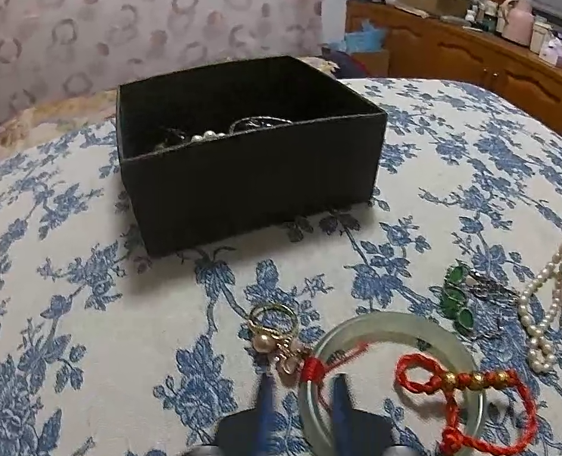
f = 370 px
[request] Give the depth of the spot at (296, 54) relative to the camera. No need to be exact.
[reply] The spot at (296, 54) sits about 206 cm away.
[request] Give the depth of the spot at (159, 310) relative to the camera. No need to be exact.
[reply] The spot at (159, 310) sits about 15 cm away.
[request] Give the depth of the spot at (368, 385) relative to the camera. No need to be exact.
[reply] The spot at (368, 385) sits about 12 cm away.
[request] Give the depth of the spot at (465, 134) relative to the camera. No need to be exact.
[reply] The spot at (465, 134) sits about 30 cm away.
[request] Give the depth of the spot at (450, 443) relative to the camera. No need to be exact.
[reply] The spot at (450, 443) sits about 9 cm away.
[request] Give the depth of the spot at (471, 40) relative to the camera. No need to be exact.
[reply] The spot at (471, 40) sits about 128 cm away.
